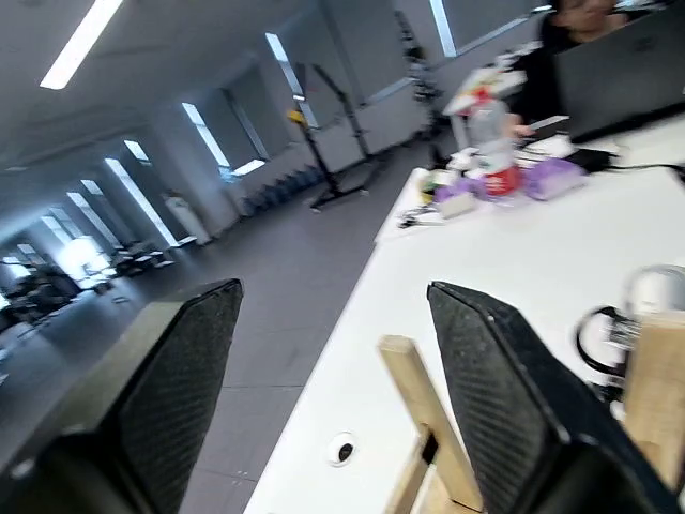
Question: What's the straight distance from the surface at <581, 480> over to the surface at <168, 337> (inches)?
Answer: I'd say 2.9 in.

Question: what is distance of the surface at <581, 480> to the camera
I need it in inches.
Answer: It's 2.0 in away.

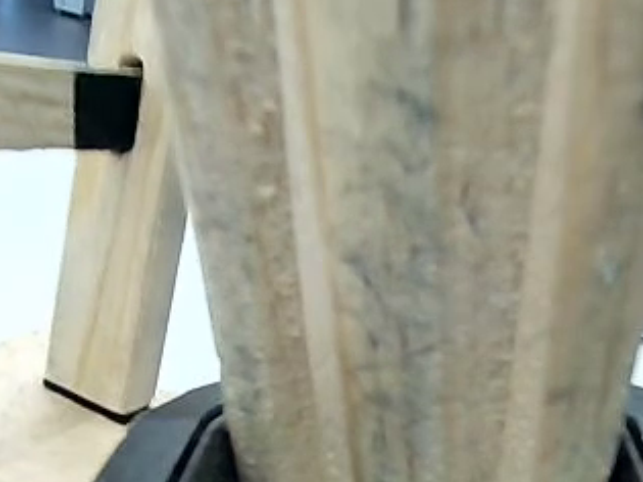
Question: What's the straight distance from the surface at <348, 456> over to the surface at <315, 338> (inches)?
Answer: I'd say 0.6 in.

Question: what is distance of the surface at <278, 280> to the camera
I need it in inches.
Answer: It's 2.6 in away.

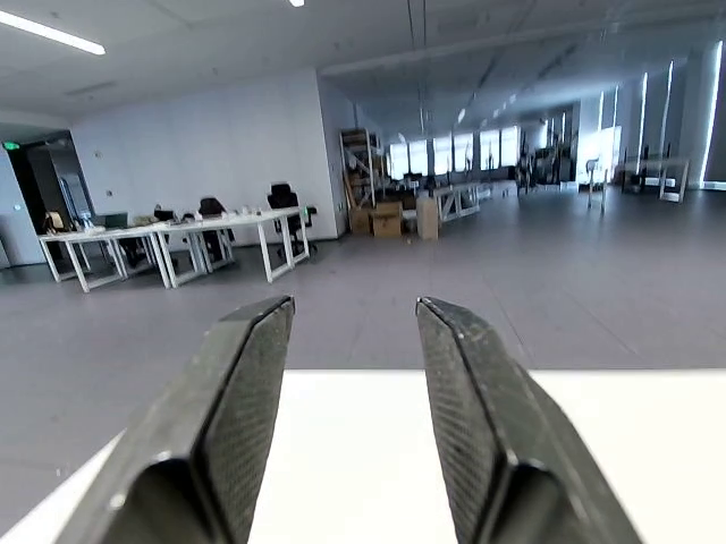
Question: What's the straight distance from the surface at <246, 523> over to the surface at <441, 312> (inches)?
Answer: I'd say 2.3 in.

Question: what is distance of the surface at <245, 385> to the camera
I need it in inches.
Answer: It's 2.6 in away.

